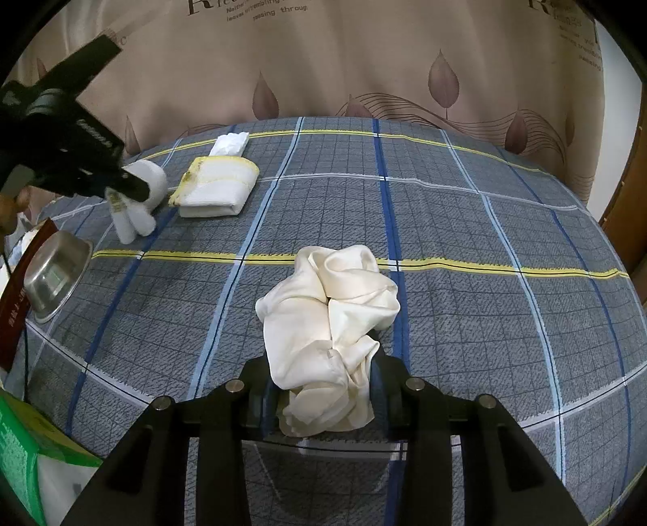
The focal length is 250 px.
Where in the image can you see a cream cloth? Format: JSON
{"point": [328, 320]}

Relative to the camera, is point column 409, row 247 farther off than point column 205, row 314? Format: JSON
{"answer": true}

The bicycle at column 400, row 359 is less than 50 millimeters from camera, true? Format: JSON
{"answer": null}

Not the pixel distance, the real one: how far is point column 356, row 371 from point column 415, row 321, in mm? Format: JSON
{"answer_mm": 56}

